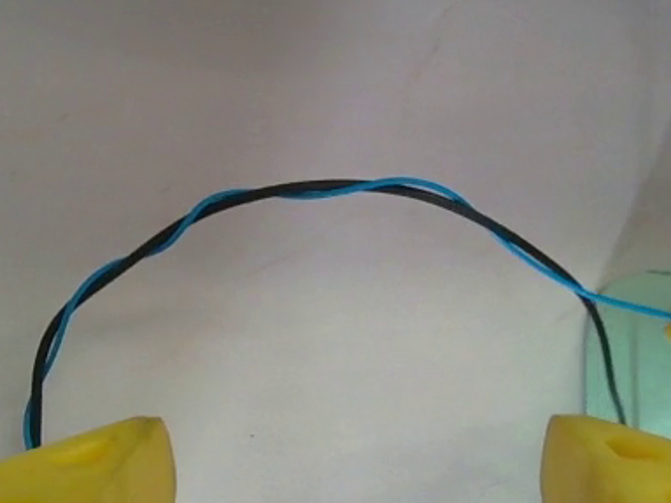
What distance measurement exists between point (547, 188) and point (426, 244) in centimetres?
8.3

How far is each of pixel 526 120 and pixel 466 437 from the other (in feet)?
0.506

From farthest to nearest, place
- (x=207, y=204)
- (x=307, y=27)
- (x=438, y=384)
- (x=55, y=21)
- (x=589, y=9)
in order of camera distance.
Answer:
(x=589, y=9) > (x=438, y=384) > (x=307, y=27) > (x=207, y=204) > (x=55, y=21)

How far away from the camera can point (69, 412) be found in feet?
0.754

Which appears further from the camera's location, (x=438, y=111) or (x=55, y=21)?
(x=438, y=111)

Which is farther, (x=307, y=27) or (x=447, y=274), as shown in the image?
(x=447, y=274)

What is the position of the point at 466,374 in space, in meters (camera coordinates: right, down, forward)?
(0.060, 0.055, 0.317)

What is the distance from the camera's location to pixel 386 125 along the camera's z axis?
0.965ft

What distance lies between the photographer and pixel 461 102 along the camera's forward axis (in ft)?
1.036

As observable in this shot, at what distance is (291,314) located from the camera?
27.2 centimetres

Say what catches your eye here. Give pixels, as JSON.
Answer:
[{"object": "black cable", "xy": [310, 186]}]

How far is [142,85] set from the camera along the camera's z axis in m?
0.241

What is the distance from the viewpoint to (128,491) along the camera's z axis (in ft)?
0.266

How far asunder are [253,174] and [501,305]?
0.457 feet

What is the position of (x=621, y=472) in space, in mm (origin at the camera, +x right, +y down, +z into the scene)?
(31, 24, 75)

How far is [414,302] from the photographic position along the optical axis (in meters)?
0.302

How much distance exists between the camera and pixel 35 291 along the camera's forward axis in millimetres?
224

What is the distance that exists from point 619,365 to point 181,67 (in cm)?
24.5
